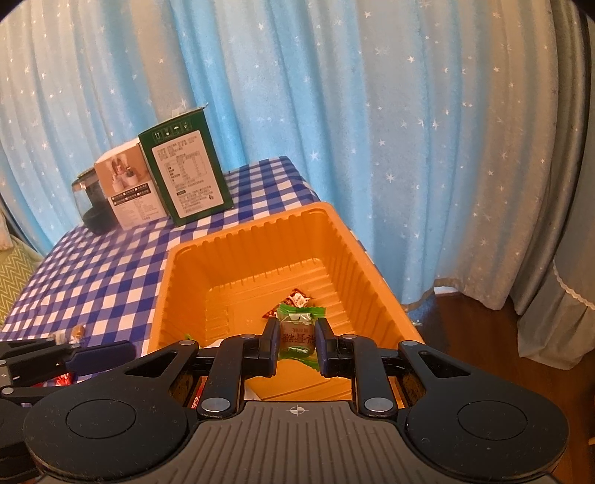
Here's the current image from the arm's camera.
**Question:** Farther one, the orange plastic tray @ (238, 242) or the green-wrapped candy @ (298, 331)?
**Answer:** the orange plastic tray

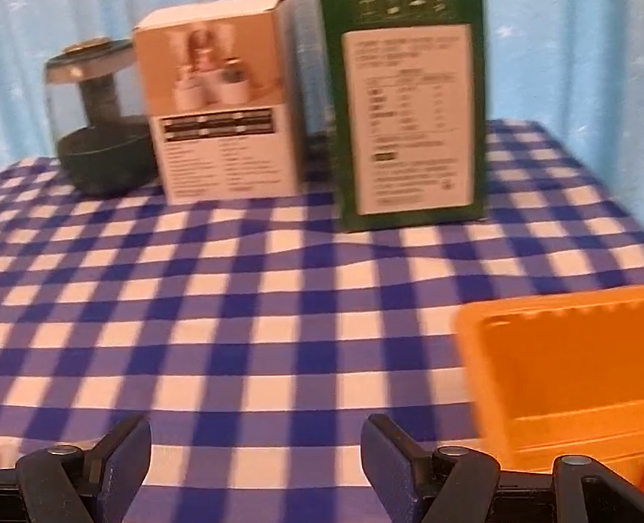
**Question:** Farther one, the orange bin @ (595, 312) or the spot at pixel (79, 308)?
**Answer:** the spot at pixel (79, 308)

